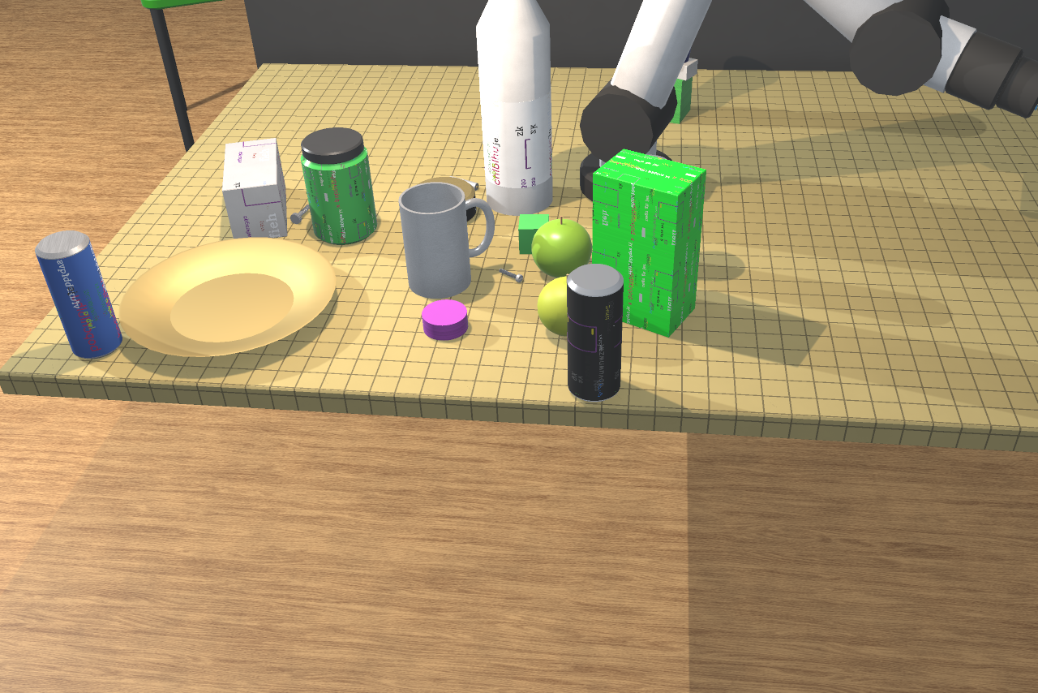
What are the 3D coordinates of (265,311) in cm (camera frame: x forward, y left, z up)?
(114.7, 28.8, 4.0)

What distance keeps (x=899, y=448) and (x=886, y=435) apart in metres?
0.90

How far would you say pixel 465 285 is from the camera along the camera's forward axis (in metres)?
1.17

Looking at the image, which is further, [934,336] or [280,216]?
[280,216]

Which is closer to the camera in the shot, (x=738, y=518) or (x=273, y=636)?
(x=273, y=636)

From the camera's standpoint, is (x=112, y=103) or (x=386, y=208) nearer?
(x=386, y=208)

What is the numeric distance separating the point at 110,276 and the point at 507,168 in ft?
1.65

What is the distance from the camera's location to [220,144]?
1.51 metres

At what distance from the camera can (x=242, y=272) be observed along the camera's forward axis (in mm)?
1215

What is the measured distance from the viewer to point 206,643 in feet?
4.99

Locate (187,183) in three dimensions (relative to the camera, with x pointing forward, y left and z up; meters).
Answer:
(1.414, 0.463, 0.227)

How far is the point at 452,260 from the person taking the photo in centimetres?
113.8

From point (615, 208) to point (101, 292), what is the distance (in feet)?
1.79

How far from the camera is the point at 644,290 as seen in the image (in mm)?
1070

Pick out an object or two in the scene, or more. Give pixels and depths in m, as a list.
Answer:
- mug (439, 238): 1.115 m
- cylinder (444, 320): 1.093 m

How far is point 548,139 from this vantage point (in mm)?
1271

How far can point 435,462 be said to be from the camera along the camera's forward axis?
1821 millimetres

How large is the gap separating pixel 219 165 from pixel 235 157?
0.17 meters
